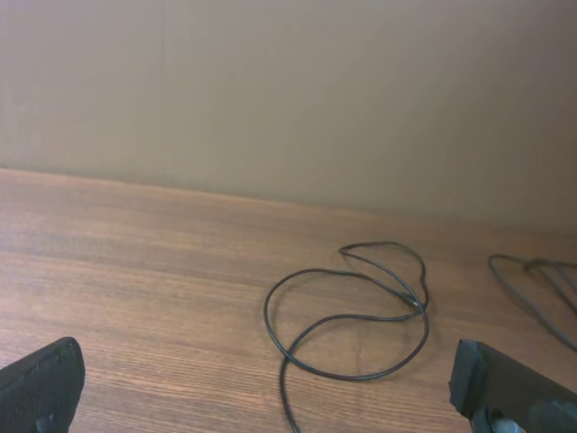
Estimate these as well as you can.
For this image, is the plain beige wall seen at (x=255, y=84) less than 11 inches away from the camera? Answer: No.
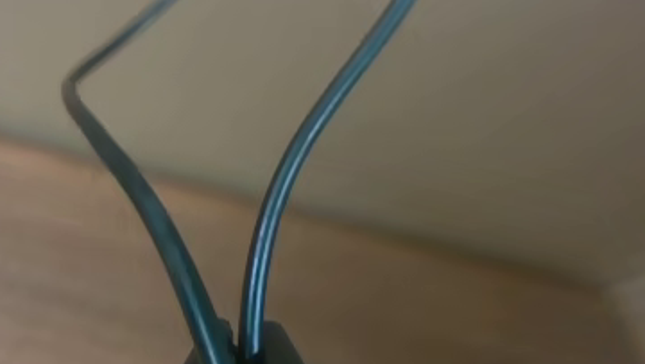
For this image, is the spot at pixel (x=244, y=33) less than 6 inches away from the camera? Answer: No.
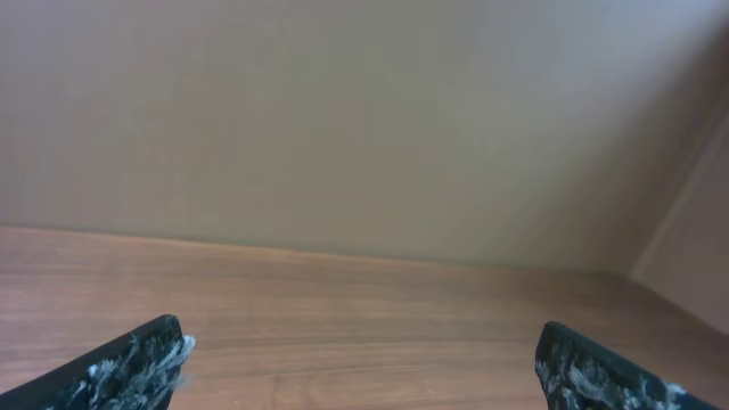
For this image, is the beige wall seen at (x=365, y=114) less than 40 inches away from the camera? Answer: Yes.
